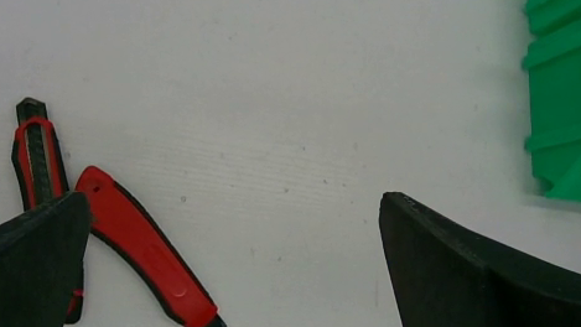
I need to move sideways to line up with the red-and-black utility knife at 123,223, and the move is 8.5 cm to the left.
